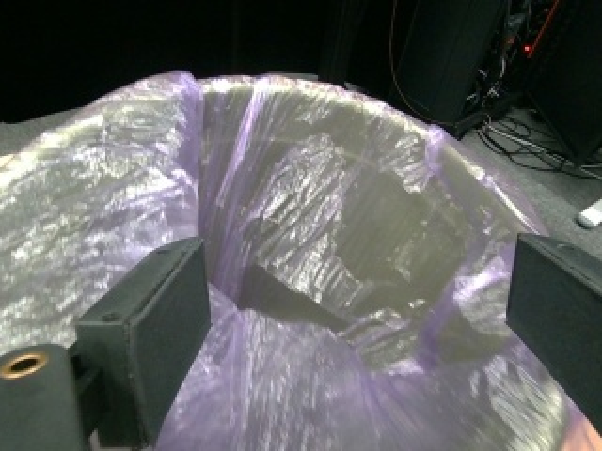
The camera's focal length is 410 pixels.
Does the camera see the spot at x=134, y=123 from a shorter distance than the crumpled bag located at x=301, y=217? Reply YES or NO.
YES

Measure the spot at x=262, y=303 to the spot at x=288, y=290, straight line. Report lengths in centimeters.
approx. 1.5 cm

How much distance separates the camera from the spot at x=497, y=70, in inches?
approx. 65.9 in

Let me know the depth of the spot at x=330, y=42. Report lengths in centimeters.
approx. 159.5 cm

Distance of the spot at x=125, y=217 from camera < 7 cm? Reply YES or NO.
NO

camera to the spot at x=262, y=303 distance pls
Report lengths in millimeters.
approx. 207 mm

